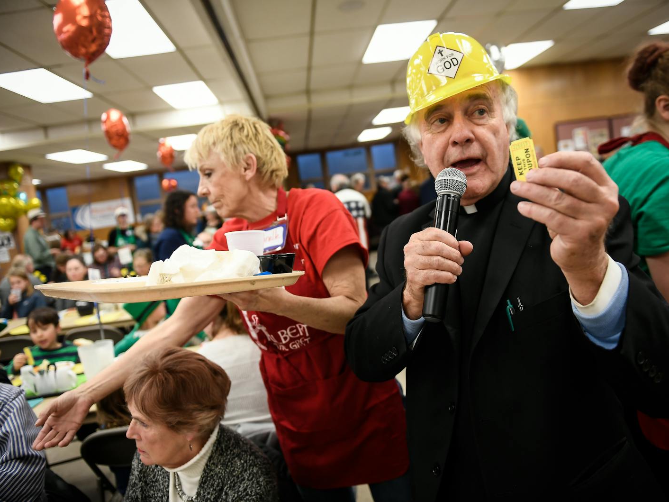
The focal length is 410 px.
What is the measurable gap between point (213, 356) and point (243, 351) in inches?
6.0

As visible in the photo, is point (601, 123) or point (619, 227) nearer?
point (619, 227)

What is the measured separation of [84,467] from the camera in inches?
127

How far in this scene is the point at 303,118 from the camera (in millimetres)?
9665

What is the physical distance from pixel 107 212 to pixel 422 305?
1520 cm

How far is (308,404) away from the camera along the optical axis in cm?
141

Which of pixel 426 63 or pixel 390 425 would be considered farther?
pixel 390 425

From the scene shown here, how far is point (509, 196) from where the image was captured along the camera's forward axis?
1060 millimetres

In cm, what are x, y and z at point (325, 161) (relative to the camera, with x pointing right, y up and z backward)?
(-34, 327, -1505)

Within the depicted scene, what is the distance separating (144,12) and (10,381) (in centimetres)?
374

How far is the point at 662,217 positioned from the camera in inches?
51.0

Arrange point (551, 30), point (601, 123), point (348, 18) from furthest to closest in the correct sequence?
point (601, 123), point (551, 30), point (348, 18)

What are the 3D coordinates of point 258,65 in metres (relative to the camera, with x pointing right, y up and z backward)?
(-1.22, 2.97, -6.56)

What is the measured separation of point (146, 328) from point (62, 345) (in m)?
0.60

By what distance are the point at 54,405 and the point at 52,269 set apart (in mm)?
5746

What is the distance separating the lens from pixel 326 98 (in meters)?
8.58

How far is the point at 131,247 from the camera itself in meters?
7.69

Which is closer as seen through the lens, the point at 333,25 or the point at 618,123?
the point at 333,25

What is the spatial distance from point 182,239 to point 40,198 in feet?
43.2

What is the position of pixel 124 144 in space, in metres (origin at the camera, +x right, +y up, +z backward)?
(-2.48, 1.26, -4.84)

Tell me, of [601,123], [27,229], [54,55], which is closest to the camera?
[54,55]

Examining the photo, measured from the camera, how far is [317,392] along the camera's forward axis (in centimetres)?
139

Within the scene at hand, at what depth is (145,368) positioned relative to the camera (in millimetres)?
1386
